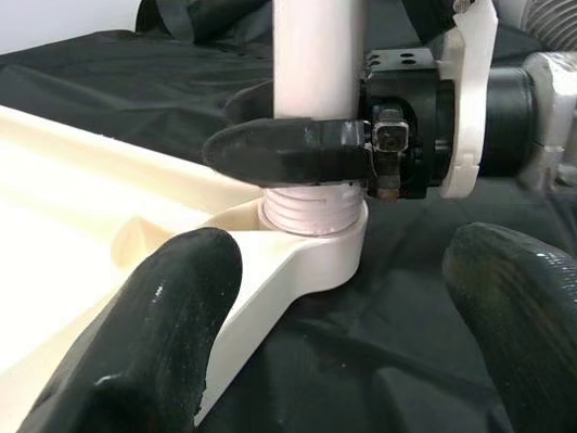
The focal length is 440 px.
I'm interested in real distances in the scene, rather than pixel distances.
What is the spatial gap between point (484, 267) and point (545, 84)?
5.03 inches

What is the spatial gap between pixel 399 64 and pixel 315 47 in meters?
0.039

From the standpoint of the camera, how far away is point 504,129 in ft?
0.581

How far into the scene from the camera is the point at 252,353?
19.5cm

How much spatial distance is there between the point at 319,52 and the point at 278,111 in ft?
0.108

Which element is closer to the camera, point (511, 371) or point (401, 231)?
point (511, 371)

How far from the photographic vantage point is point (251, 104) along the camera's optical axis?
8.95 inches

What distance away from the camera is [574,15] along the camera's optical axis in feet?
1.930

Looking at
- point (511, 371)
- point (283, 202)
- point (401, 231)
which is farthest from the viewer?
point (401, 231)

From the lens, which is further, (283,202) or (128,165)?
(128,165)

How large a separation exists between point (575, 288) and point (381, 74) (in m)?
0.136

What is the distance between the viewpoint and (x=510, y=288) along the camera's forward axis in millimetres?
73

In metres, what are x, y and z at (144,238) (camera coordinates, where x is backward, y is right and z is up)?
(-0.230, -0.074, -0.011)

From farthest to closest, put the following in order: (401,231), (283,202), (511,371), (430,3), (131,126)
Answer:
1. (131,126)
2. (401,231)
3. (283,202)
4. (430,3)
5. (511,371)

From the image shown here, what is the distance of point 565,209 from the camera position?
0.911 ft

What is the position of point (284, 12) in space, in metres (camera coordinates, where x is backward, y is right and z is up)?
(-0.178, -0.002, 0.082)

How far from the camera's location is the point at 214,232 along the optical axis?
0.095 meters

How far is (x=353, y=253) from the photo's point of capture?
220 millimetres

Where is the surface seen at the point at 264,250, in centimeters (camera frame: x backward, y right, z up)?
(-20.0, -1.1, -1.5)

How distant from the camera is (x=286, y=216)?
8.14 inches

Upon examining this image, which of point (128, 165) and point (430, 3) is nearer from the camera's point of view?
point (430, 3)

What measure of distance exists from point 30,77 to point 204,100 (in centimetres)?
17.9
